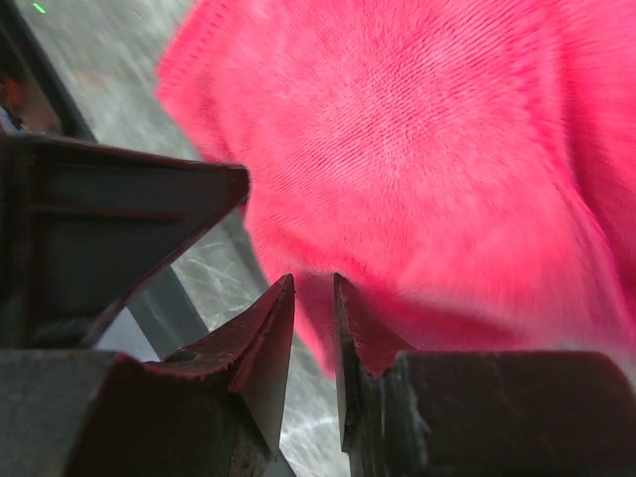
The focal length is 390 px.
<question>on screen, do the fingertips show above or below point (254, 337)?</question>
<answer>above</answer>
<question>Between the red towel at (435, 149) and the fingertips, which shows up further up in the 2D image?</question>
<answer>the red towel at (435, 149)</answer>
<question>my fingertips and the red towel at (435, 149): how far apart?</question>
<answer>6.7 centimetres</answer>
